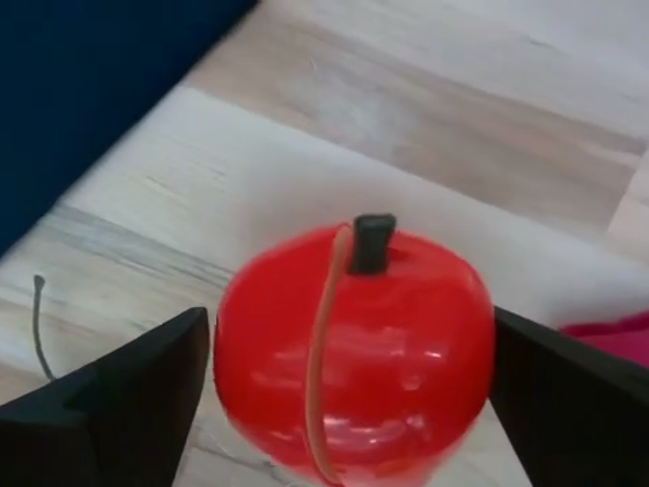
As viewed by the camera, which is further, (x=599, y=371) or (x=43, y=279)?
(x=43, y=279)

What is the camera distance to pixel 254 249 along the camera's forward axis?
0.124m

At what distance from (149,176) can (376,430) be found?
9.0 centimetres

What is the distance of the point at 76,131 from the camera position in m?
0.118

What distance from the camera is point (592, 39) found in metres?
0.117

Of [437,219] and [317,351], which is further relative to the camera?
[437,219]

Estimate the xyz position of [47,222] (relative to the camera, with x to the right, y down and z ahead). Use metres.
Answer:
(-0.082, -0.006, 0.123)

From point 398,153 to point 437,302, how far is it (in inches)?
2.04

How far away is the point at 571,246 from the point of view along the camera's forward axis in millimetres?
123

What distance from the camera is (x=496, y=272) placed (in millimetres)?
124

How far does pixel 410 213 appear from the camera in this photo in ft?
0.402

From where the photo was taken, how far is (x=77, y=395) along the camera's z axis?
60 millimetres

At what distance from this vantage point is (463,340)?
0.082 meters

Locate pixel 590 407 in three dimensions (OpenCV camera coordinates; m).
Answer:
(0.041, 0.026, 0.070)

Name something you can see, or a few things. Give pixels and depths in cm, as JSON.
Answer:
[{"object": "red apple", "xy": [353, 353], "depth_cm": 7.8}]

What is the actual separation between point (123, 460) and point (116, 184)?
0.082m

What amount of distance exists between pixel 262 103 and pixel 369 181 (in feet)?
0.119
